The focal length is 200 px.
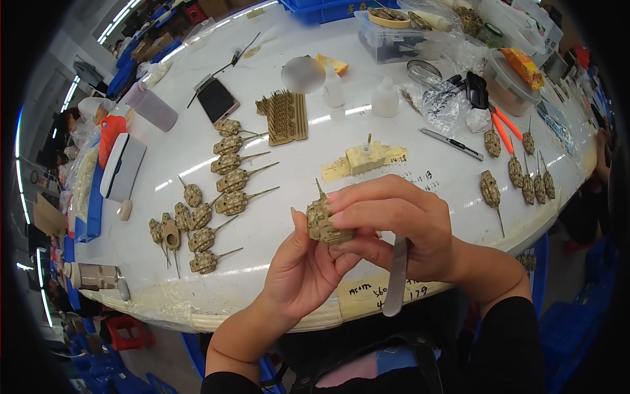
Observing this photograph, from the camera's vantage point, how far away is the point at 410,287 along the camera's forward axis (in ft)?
0.809

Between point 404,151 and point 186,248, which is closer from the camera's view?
point 404,151

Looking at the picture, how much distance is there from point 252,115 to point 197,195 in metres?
0.191

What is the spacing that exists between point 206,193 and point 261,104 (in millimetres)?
205

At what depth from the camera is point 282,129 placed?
33.6 centimetres

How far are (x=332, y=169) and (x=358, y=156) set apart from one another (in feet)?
0.169

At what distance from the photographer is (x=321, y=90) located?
0.356 m

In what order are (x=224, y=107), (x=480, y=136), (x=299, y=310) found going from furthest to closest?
(x=224, y=107) > (x=480, y=136) > (x=299, y=310)

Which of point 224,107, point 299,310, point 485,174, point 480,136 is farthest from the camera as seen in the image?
point 224,107

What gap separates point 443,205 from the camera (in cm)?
12.2

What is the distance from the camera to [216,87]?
1.351ft

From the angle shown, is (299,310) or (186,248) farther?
(186,248)

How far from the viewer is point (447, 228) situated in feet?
0.349

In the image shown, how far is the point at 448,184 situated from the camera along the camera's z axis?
0.271 m

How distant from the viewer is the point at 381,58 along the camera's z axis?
0.347m

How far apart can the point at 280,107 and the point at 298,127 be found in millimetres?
61

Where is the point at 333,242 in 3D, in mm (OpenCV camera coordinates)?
(10, 29, 127)

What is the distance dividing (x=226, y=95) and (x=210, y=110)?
0.171 ft

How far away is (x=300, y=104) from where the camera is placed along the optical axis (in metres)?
0.353

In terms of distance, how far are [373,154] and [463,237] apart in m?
0.192

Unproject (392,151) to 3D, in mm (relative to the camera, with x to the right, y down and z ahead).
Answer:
(119, -73, 300)

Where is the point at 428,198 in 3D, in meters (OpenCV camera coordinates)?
(0.074, 0.001, 0.121)

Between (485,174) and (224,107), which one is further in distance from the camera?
(224,107)
